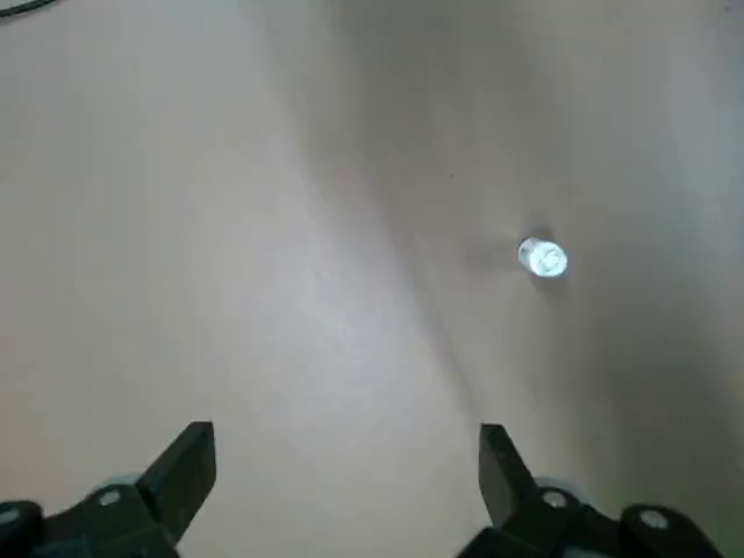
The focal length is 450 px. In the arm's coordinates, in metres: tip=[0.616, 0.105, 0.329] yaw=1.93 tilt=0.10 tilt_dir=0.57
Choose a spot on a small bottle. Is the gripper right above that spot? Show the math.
Small bottle: at (541, 256)
Going straight down, the gripper lands at: (364, 262)
Offset right in the image ≈ 0.170 m
Offset up in the image ≈ 0.013 m
Image right, in the arm's axes = (cos(yaw), sin(yaw)) = (cos(1.93), sin(1.93)) = (-0.352, 0.936)
Image up, in the arm's axes = (-sin(yaw), cos(yaw)) = (-0.936, -0.352)
Move = offset right × image right + offset up × image up = 0.170 × (-0.352, 0.936) + 0.013 × (-0.936, -0.352) = (-0.072, 0.155) m
New position = tip + move = (0.616, 0.105) + (-0.072, 0.155) = (0.544, 0.260) m
Length of the move = √((-0.072)² + 0.155²) = 0.171 m
Lined up (within 0.02 m)? 0.171 ≥ 0.02, so no
